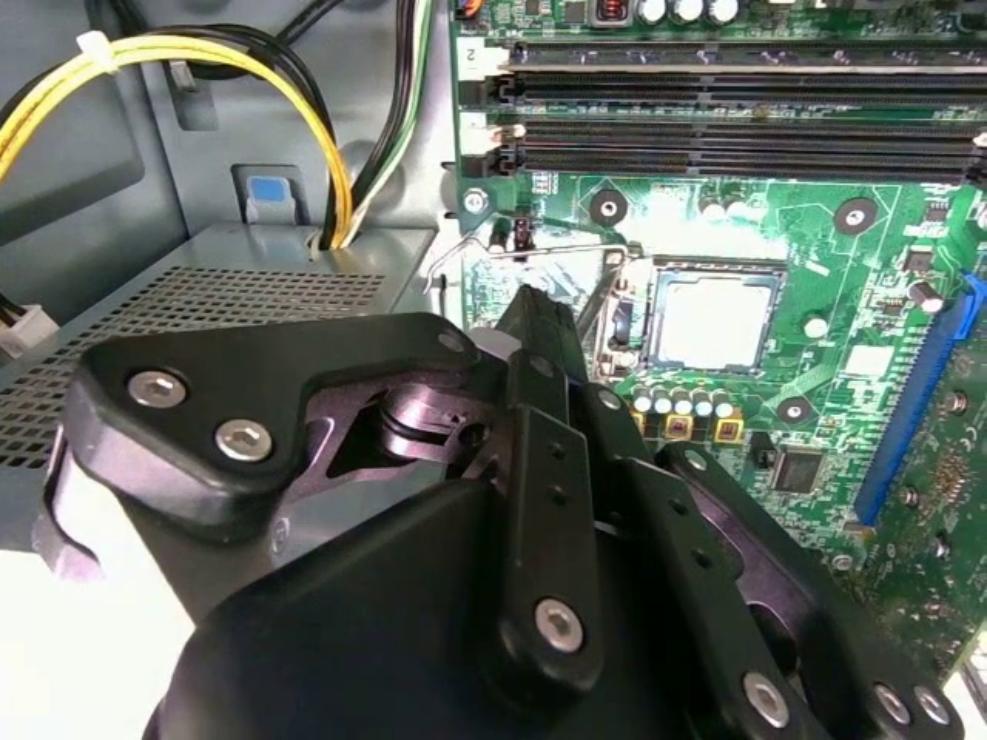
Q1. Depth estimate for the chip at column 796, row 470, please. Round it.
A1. 24 centimetres

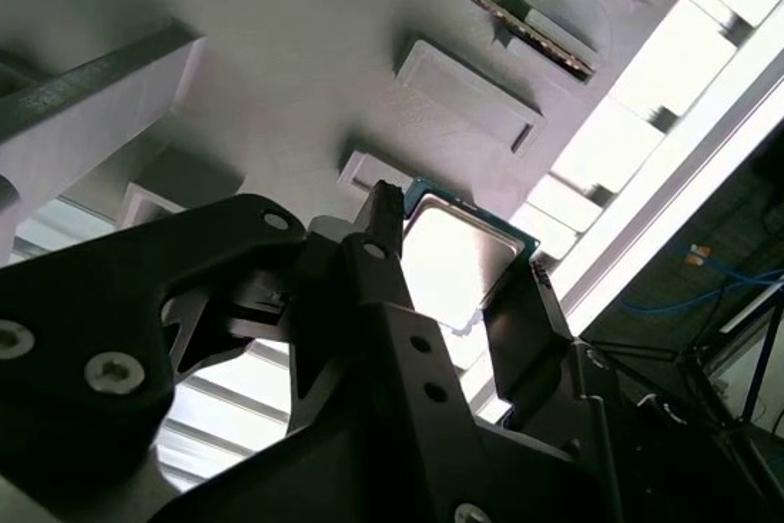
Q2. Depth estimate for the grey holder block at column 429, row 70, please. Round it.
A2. 20 centimetres

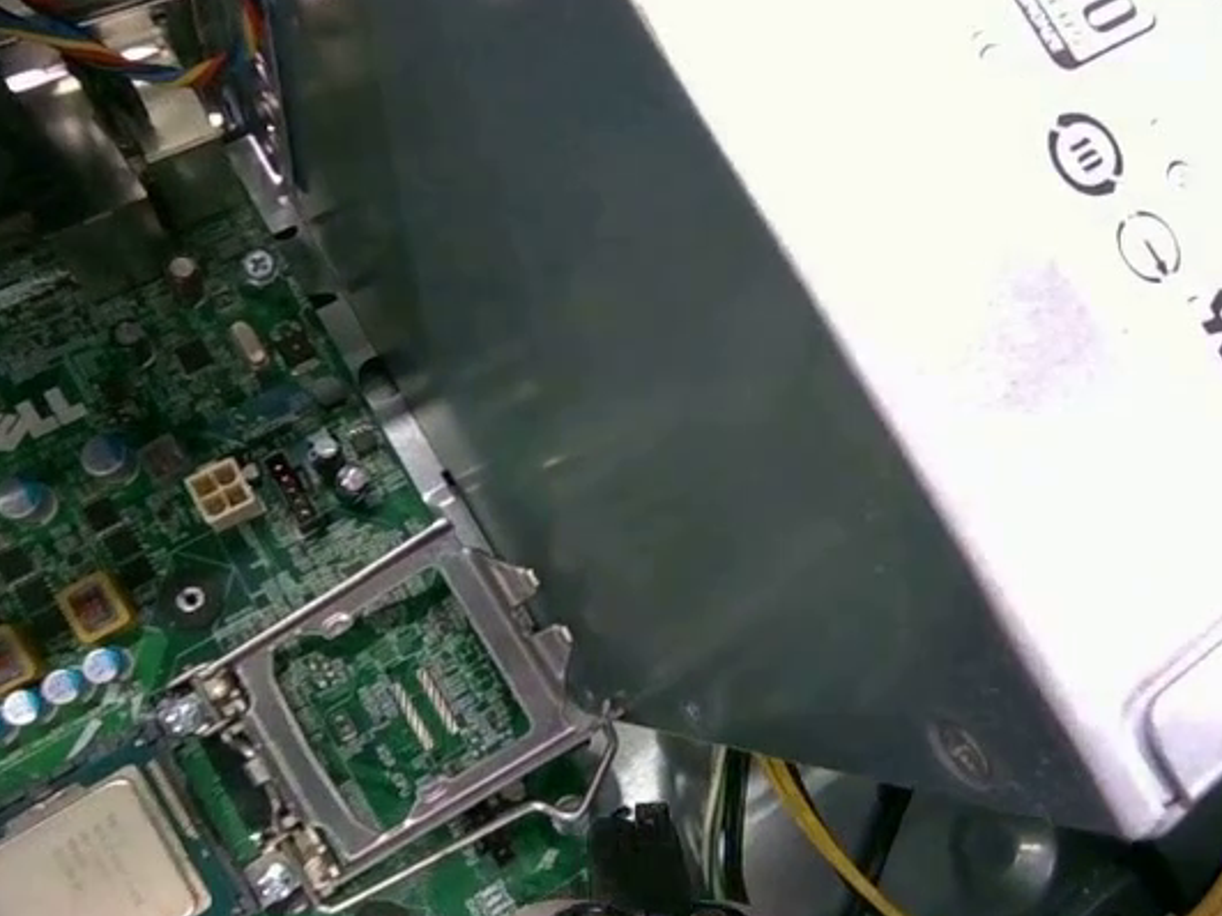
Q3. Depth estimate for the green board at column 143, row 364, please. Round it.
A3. 18 centimetres

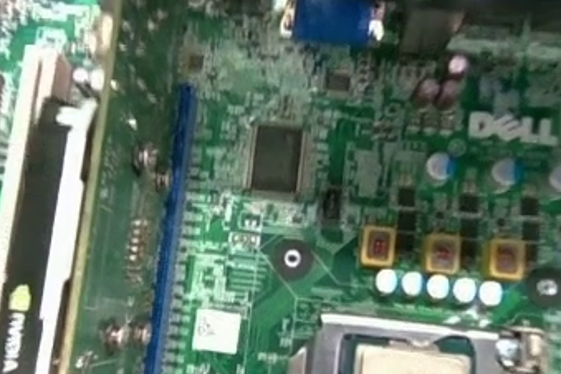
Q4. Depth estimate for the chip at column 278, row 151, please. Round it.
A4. 20 centimetres

